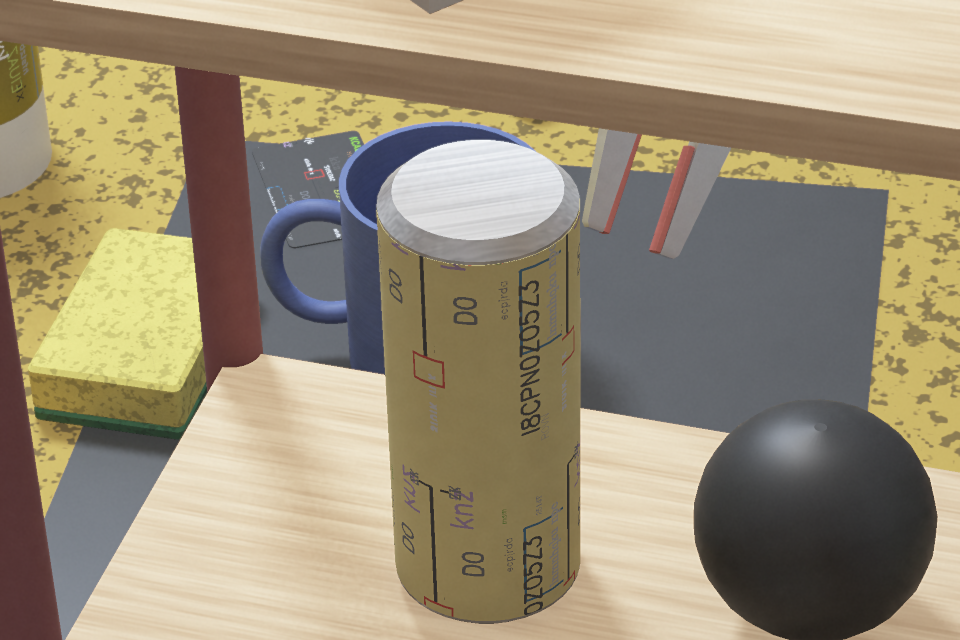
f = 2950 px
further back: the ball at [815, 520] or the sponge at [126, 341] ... sponge
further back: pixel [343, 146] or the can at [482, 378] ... pixel [343, 146]
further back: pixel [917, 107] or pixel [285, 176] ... pixel [285, 176]
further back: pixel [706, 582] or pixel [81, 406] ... pixel [81, 406]
